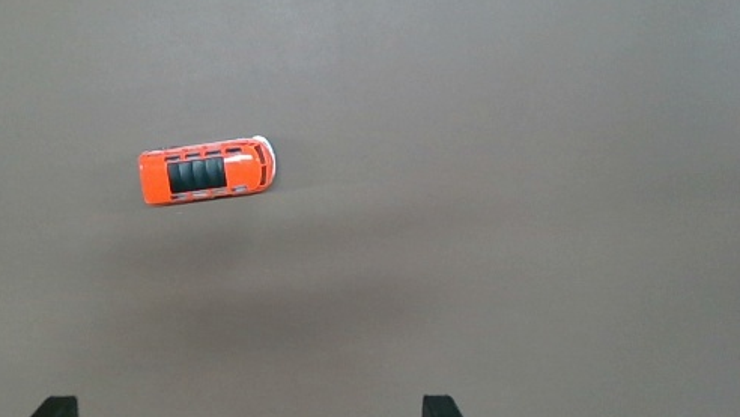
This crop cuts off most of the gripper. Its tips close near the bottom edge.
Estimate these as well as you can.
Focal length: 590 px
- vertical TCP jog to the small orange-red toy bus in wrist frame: 5 centimetres up
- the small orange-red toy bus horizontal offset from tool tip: 4 centimetres left
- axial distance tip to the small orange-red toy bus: 35 centimetres
